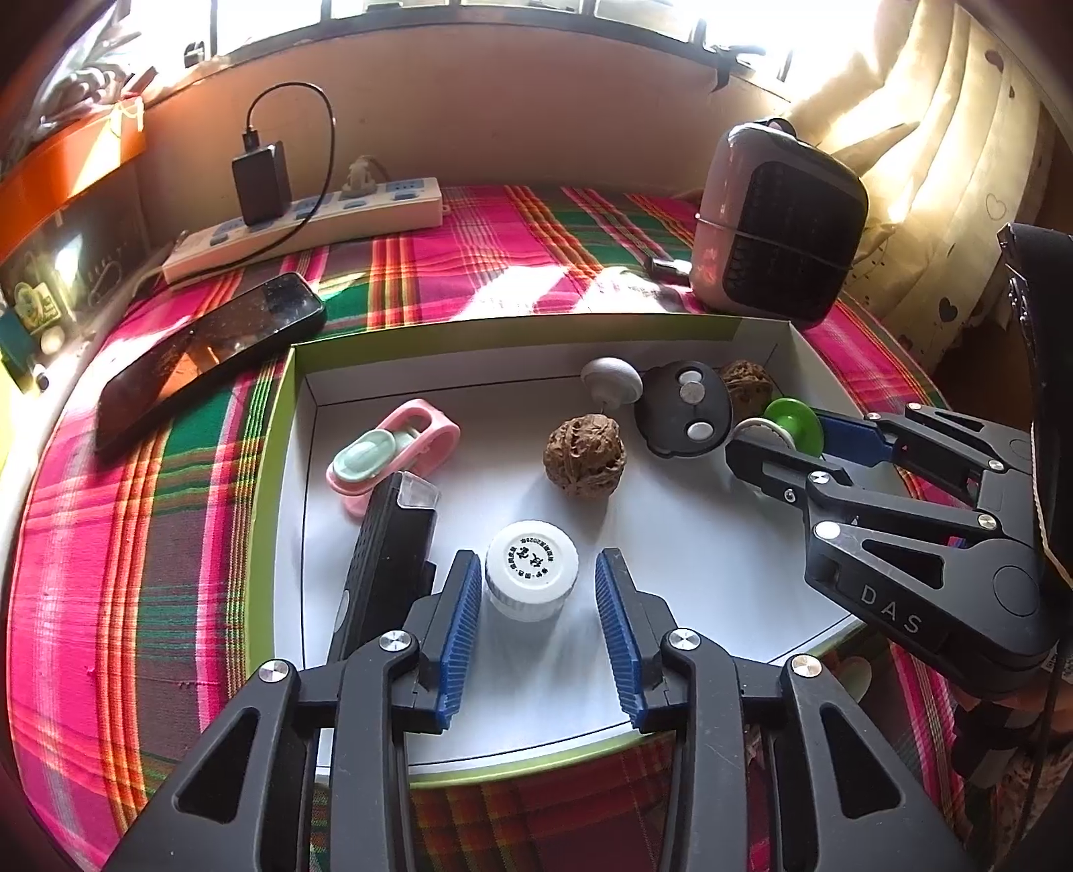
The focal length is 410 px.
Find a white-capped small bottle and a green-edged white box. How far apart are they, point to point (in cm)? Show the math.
White-capped small bottle: pixel (532, 571), depth ≈ 11.2 cm
Green-edged white box: pixel (282, 430), depth ≈ 12.1 cm
Gap across the image ≈ 9.4 cm
Depth gap = 12.1 − 11.2 = 0.9 cm
Straight-line distance = √(gap across the image² + depth gap²) = √(9.4² + 0.9²) = 9.4 cm
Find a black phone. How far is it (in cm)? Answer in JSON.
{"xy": [208, 349], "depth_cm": 16.8}
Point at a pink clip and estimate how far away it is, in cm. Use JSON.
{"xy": [393, 450], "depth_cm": 12.6}
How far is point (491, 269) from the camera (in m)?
0.24
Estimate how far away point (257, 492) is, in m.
0.10
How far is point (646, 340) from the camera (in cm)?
17.7
